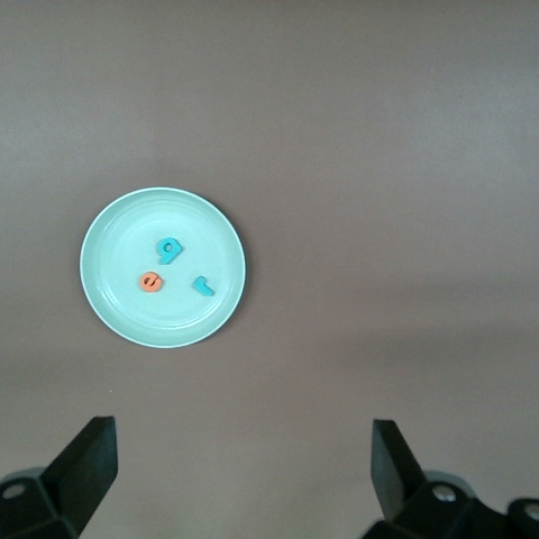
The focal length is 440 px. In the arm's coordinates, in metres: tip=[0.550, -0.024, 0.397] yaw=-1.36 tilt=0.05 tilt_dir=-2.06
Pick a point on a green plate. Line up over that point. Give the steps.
Green plate: pixel (118, 243)
Spot straight below the gripper: (252, 271)
Error right in the picture ≈ -0.164 m
Error up in the picture ≈ 0.040 m
Picture right, in the arm's axes = (cos(yaw), sin(yaw)) = (cos(-1.36), sin(-1.36)) = (0.209, -0.978)
Picture up, in the arm's axes = (-sin(yaw), cos(yaw)) = (0.978, 0.209)
Move = error right · picture right + error up · picture up = -0.164 · (0.209, -0.978) + 0.040 · (0.978, 0.209) = (0.005, 0.169) m
New position = tip + move = (0.550, -0.024) + (0.005, 0.169) = (0.555, 0.145) m
Length of the move = √(0.005² + 0.169²) = 0.169 m
Lined up already (within 0.02 m)? 0.169 ≥ 0.02, so no
